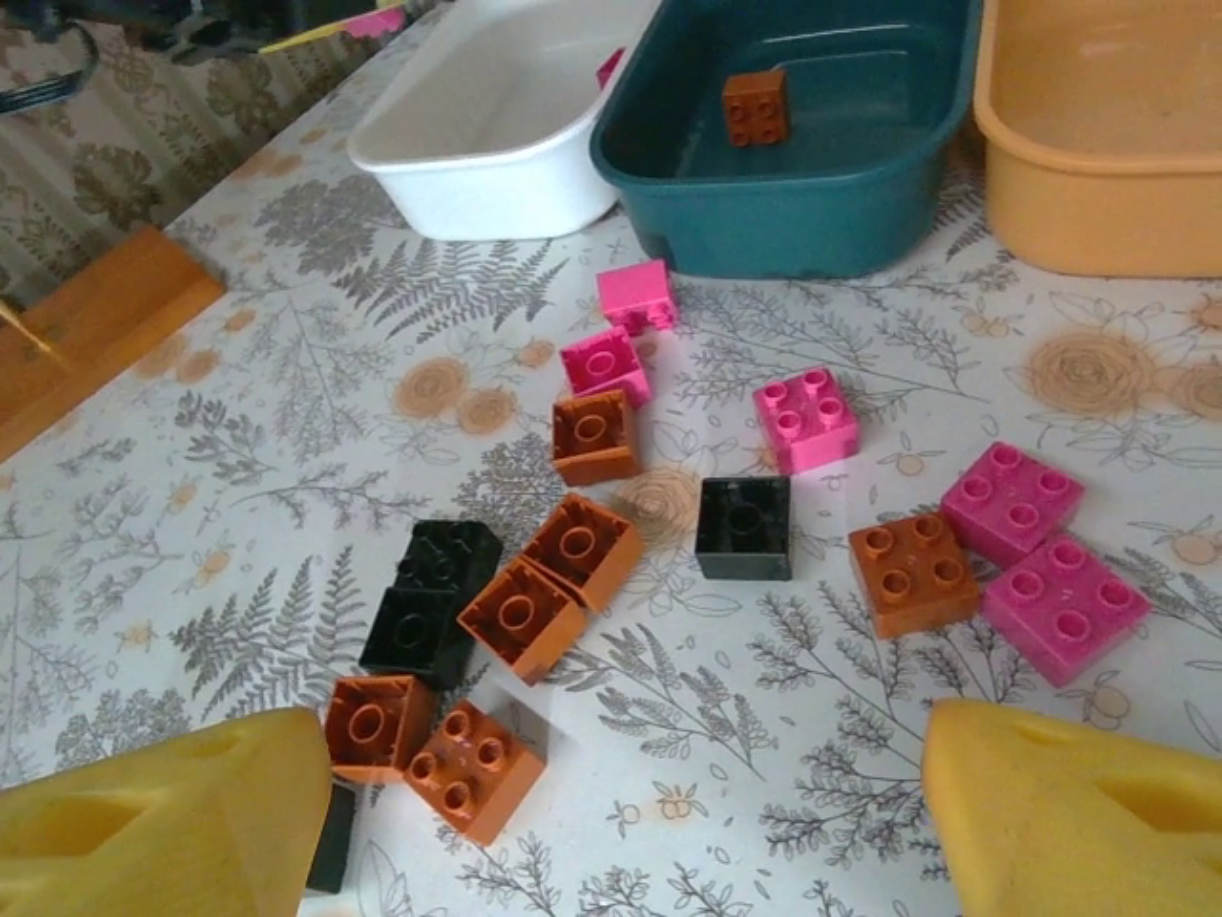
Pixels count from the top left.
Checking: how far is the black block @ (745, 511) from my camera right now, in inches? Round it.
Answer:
Roughly 10 inches from the viewpoint.
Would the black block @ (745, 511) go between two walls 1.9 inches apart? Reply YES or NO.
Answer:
YES
